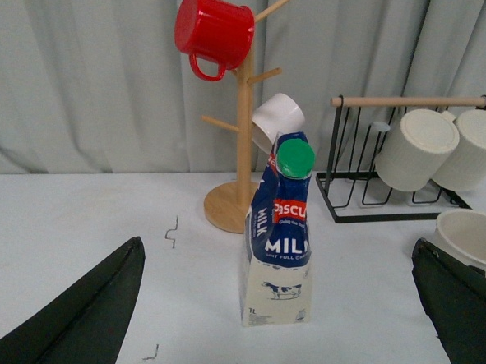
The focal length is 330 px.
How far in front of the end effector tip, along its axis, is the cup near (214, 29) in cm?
29.9 cm
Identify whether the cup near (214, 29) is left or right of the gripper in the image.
Left
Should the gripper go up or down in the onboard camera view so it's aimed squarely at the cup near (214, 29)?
Up
